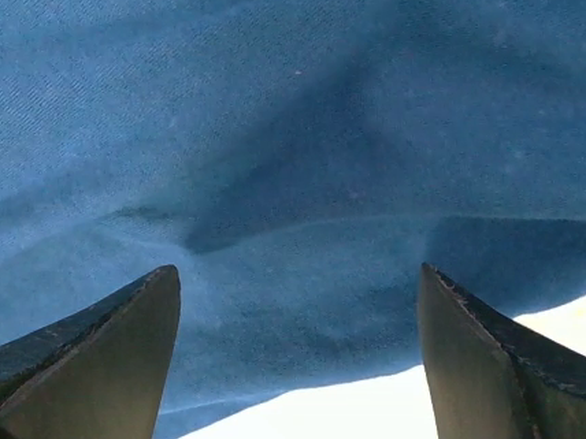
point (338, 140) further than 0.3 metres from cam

No.

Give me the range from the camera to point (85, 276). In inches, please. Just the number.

6.5

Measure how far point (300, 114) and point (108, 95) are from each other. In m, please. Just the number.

0.047

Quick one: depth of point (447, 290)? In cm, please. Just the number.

12.1

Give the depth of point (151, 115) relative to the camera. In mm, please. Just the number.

133

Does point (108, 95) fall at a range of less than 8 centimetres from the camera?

No.

